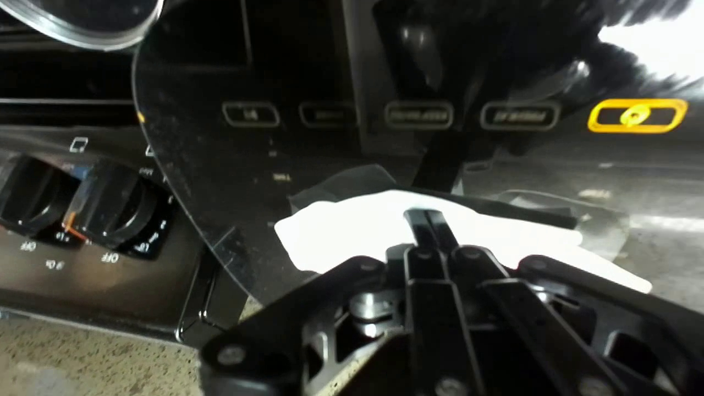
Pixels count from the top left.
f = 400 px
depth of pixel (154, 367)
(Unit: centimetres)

Close to 36.2 centimetres.

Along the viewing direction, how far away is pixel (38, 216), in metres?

Around 0.278 metres.

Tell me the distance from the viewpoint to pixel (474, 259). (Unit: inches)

Approximately 4.9 inches.

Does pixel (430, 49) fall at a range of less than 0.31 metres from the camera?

Yes.

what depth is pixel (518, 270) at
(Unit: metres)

I'd estimate 0.123 metres.

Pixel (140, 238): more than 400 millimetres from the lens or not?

No.

